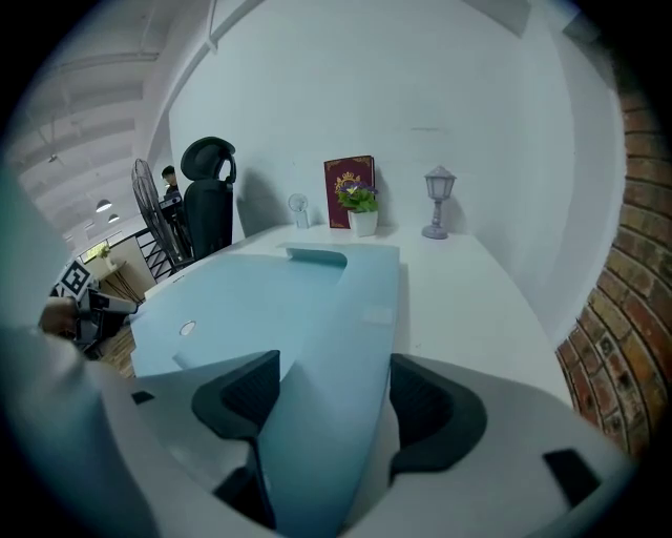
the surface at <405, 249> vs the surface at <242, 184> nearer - The surface at <405, 249>
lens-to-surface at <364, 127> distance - 375 millimeters
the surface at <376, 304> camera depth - 120 millimeters
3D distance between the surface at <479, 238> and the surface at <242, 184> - 1036 millimeters
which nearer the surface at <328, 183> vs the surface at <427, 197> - The surface at <427, 197>
